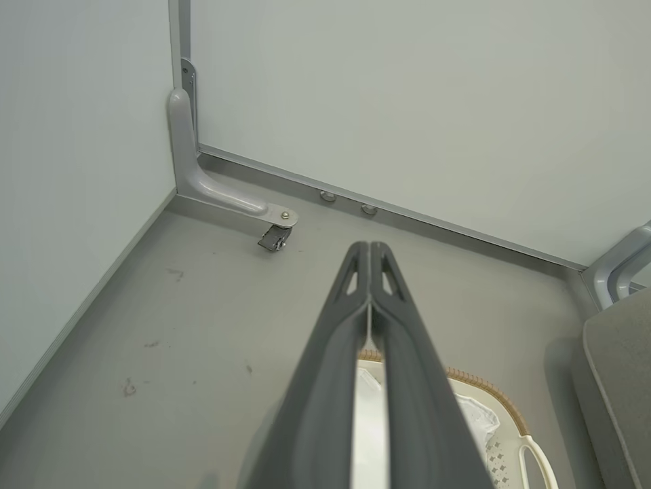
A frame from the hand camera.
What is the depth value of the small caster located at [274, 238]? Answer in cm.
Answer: 60.1 cm.
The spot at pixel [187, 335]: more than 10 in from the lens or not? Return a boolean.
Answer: True
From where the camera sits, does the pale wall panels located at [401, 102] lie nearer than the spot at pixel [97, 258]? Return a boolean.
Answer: False
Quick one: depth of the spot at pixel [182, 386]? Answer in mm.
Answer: 470 mm.
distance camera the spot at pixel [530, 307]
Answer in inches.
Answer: 27.9 in.
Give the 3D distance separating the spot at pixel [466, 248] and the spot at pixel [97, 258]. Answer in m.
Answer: 0.723 m.
